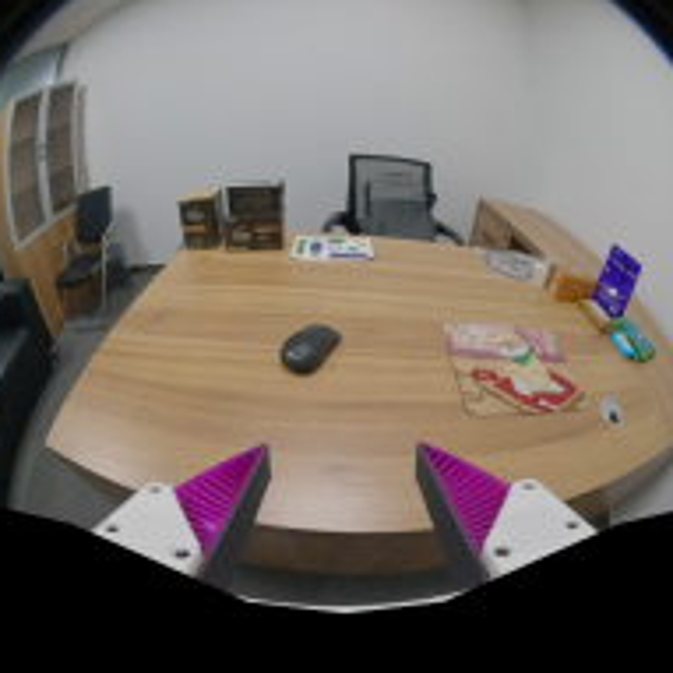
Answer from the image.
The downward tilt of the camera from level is 41°.
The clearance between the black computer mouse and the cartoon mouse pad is 17.9 centimetres.
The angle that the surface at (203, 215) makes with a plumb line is 0°.
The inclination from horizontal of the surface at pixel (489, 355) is 1°.
